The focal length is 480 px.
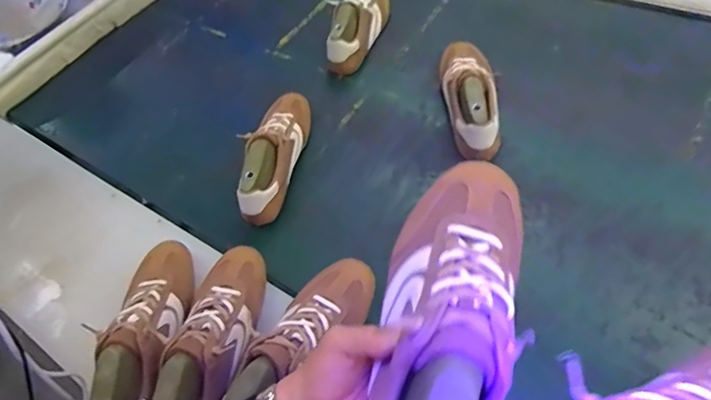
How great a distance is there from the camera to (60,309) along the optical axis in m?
0.724

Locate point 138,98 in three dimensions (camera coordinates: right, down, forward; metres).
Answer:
(-0.458, -0.213, 1.004)

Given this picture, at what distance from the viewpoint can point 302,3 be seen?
1.251 metres

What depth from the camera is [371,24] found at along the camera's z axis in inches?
39.36

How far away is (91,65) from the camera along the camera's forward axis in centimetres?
114.8

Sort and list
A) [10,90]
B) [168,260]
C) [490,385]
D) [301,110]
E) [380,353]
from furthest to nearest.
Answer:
[10,90] > [301,110] > [168,260] > [380,353] > [490,385]

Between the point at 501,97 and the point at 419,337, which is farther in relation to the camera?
the point at 501,97

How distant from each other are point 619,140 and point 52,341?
3.075 ft

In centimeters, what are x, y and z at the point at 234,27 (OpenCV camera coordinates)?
(-30.3, -43.0, 119.0)

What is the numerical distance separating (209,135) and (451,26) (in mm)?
553

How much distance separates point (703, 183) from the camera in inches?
29.20

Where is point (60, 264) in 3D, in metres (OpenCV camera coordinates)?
(-0.484, 0.106, 0.790)

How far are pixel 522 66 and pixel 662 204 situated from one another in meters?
0.346

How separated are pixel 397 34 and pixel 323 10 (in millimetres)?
199

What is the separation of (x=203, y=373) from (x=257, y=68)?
2.499 feet

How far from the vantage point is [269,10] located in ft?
4.029

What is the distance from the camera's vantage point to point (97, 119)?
3.354 ft

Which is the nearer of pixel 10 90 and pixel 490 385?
pixel 490 385

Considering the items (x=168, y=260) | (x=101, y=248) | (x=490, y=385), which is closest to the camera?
(x=490, y=385)

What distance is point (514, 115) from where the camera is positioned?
2.776 feet

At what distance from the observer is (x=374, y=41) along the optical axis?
1030 mm

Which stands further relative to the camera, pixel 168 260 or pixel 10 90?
pixel 10 90

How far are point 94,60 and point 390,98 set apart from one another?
743mm
